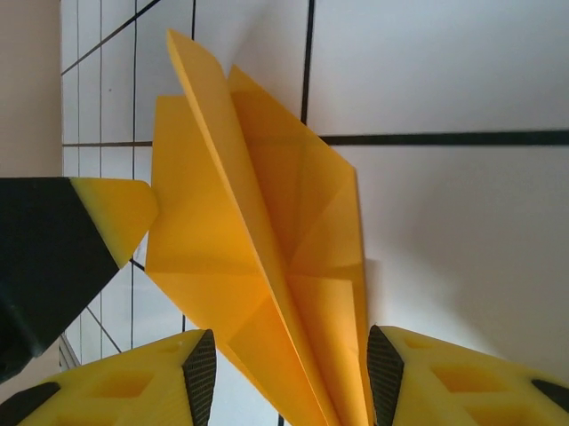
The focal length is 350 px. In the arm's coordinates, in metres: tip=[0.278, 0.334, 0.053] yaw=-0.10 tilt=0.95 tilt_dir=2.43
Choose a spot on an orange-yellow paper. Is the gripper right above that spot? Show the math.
Orange-yellow paper: pixel (255, 252)
Spot straight below the gripper: (380, 317)
Offset right in the picture ≈ -0.028 m
Offset up in the picture ≈ 0.022 m
Picture right, in the arm's axes = (cos(yaw), sin(yaw)) = (cos(-0.10), sin(-0.10)) = (0.995, -0.100)
Picture up, in the arm's axes = (-sin(yaw), cos(yaw)) = (0.100, 0.995)
Move = offset right × picture right + offset up × picture up = -0.028 × (0.995, -0.100) + 0.022 × (0.100, 0.995) = (-0.026, 0.025) m
Target = tip + move = (0.278, 0.334) + (-0.026, 0.025) = (0.252, 0.359) m
Distance to move = √((-0.026)² + 0.025²) = 0.036 m
Lined up (within 0.02 m)? 0.036 ≥ 0.02, so no
